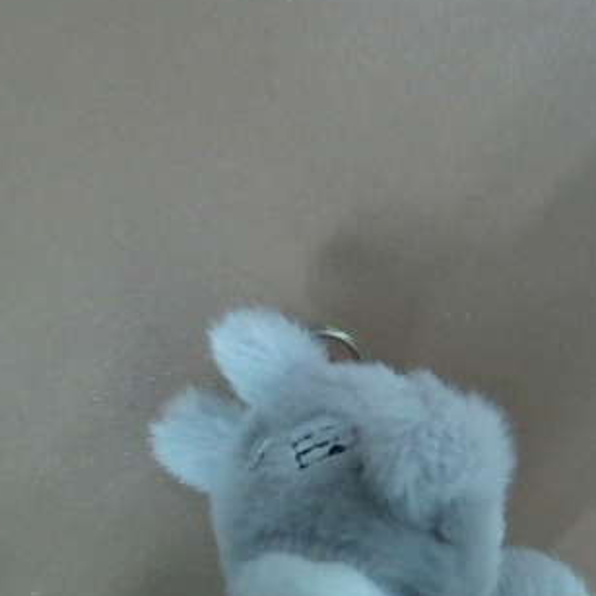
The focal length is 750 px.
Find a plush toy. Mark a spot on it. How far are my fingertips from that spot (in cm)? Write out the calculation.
Where the fingertips would meet: at (358, 589), depth ~ 16.4 cm
Plush toy: at (354, 478), depth ~ 12.6 cm
Forward = object depth - fingertip depth = 12.6 - 16.4 = -3.8 cm
Right of the fingertips ~ 0.2 cm
Down from the fingertips ~ -3.2 cm
Distance = sqrt(forward**2 + right**2 + down**2) = sqrt((-3.8)**2 + 0.2**2 + (-3.2)**2) = 5.0 cm
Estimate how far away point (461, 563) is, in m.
0.121
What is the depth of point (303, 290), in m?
0.202
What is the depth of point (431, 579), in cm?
11.8
